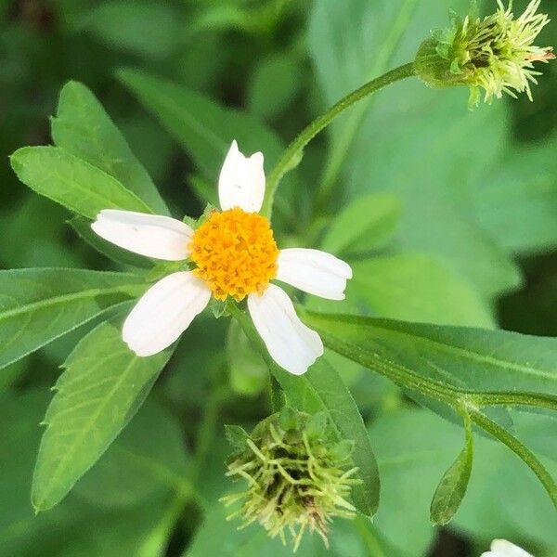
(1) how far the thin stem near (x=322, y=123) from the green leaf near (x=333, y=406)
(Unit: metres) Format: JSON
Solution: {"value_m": 0.030}
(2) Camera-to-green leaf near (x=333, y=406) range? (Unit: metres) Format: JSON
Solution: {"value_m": 0.136}
